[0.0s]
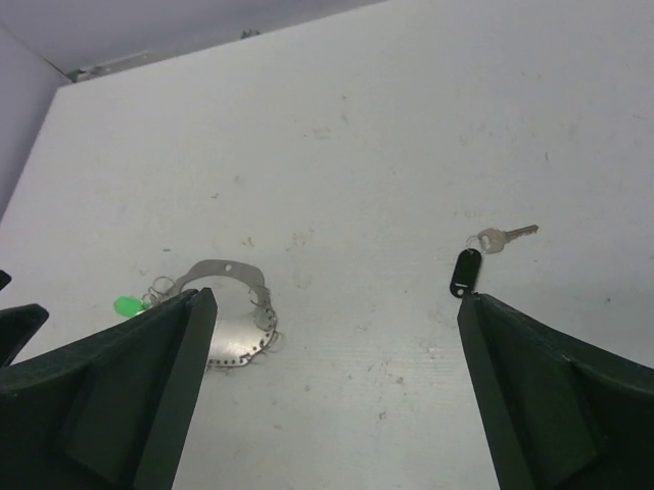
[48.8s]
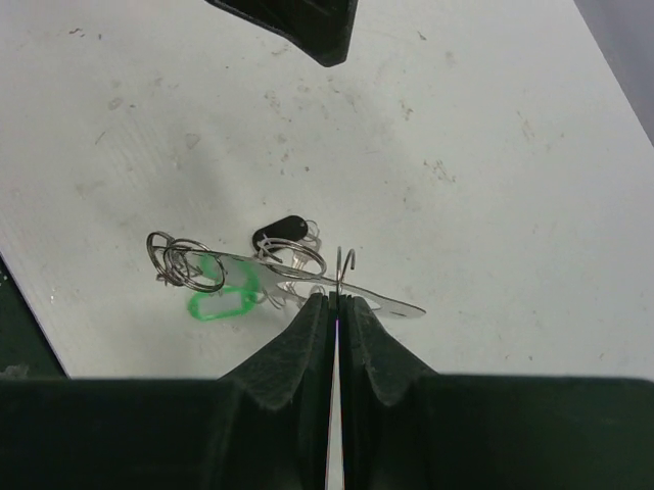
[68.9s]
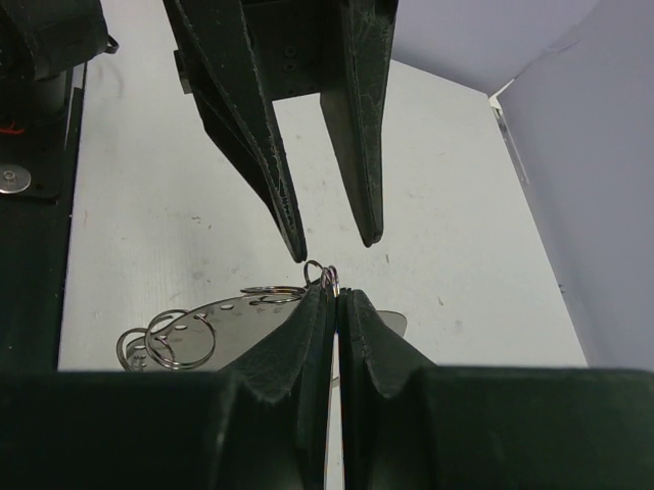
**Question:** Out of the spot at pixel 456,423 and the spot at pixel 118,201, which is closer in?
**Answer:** spot at pixel 456,423

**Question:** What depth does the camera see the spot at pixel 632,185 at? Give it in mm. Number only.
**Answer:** 671

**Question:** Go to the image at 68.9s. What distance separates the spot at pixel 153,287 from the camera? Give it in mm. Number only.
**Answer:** 402

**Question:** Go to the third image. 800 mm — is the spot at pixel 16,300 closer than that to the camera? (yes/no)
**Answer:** yes

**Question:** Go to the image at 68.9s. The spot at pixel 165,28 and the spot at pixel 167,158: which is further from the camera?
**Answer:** spot at pixel 165,28

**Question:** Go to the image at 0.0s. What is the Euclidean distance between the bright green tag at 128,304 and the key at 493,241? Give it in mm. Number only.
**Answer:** 441

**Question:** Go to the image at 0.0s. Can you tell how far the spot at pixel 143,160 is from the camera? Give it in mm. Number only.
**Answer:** 673

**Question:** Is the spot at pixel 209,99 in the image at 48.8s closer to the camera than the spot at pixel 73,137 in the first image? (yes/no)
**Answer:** yes

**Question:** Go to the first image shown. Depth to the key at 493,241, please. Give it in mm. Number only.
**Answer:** 405

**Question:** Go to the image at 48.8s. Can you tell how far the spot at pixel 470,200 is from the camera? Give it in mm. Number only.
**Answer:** 440

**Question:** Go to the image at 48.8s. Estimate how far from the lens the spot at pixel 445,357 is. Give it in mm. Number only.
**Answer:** 390

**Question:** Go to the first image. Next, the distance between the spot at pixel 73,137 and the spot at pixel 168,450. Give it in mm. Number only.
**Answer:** 816

